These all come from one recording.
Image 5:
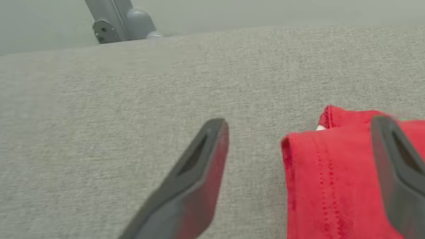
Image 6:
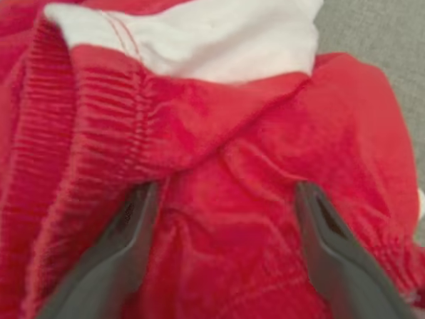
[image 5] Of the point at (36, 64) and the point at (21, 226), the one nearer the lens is the point at (21, 226).
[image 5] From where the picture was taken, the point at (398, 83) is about 24.9 cm away.
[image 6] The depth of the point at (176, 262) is 9.6 cm.
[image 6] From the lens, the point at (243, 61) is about 11.5 cm away.
